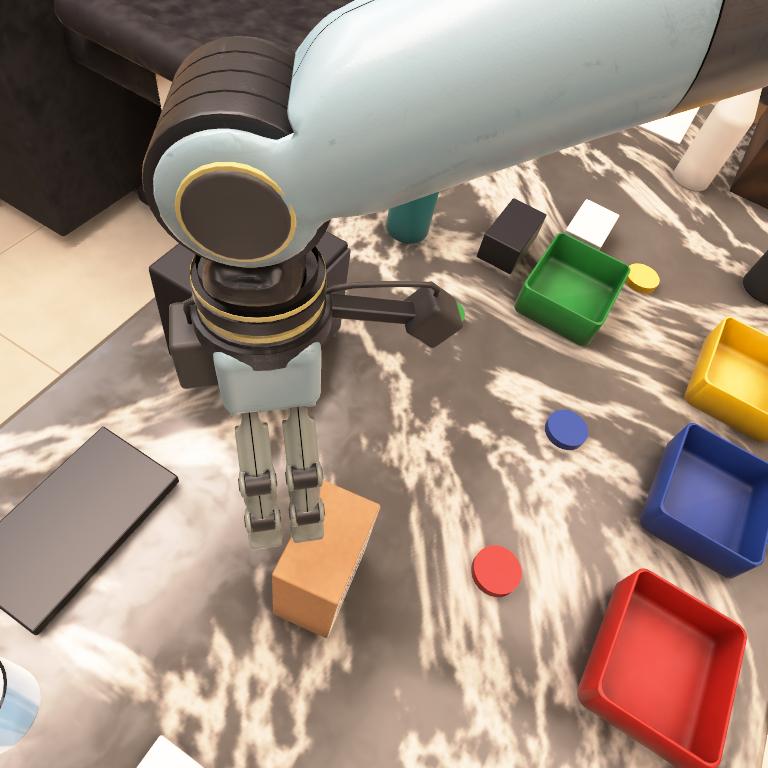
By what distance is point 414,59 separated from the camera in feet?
0.608

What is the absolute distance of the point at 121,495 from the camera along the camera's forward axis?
0.531m

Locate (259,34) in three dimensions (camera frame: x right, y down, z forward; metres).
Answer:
(-0.286, -0.803, 1.399)

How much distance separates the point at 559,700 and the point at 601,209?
0.606 metres

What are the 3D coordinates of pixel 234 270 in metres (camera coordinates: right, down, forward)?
(-0.061, -0.047, 0.250)

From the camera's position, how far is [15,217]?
1.752 metres

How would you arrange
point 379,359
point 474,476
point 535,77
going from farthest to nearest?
1. point 379,359
2. point 474,476
3. point 535,77

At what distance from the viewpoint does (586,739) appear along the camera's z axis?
1.600 feet

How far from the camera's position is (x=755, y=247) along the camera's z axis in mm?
878

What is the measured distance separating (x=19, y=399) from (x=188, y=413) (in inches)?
42.31

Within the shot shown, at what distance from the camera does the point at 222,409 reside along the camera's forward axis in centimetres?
60.6

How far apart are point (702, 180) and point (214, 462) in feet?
2.676

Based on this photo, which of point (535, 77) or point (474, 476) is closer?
point (535, 77)

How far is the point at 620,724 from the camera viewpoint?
0.481 metres

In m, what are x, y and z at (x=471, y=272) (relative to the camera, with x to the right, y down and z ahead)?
(0.110, -0.140, 0.765)

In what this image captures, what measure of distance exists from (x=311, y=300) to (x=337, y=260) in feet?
0.989

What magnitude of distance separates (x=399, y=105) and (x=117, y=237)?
1789mm

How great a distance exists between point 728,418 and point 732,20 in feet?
1.965

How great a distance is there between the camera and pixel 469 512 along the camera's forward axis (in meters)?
0.583

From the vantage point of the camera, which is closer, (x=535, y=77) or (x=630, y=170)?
(x=535, y=77)

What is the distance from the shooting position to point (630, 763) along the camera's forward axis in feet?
1.584

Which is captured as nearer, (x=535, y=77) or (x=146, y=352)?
(x=535, y=77)

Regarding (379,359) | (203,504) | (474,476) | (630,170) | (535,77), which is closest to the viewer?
(535,77)
